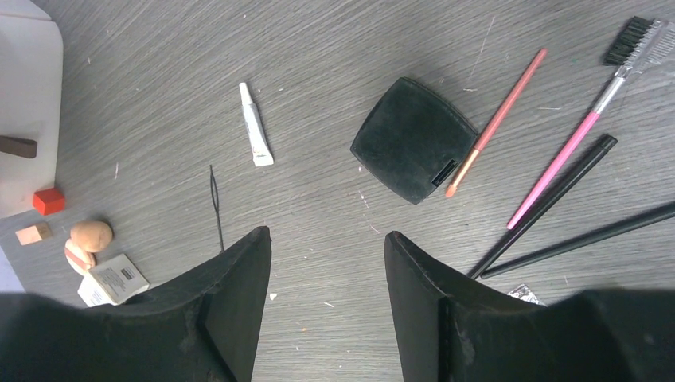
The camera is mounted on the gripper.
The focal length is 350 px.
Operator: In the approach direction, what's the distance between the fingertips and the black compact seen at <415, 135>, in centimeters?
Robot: approximately 9.0 cm
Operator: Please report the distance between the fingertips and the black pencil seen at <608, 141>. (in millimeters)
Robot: approximately 170 mm
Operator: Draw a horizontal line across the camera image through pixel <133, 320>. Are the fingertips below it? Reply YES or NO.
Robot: NO
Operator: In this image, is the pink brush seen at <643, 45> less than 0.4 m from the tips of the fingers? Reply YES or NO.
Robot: YES
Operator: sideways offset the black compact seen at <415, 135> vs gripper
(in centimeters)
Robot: 5.7 cm right
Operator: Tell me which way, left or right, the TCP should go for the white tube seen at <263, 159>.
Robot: left
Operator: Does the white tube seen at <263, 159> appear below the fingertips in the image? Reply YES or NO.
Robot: NO
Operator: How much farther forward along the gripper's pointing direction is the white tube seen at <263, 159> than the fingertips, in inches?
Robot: approximately 5.3 in
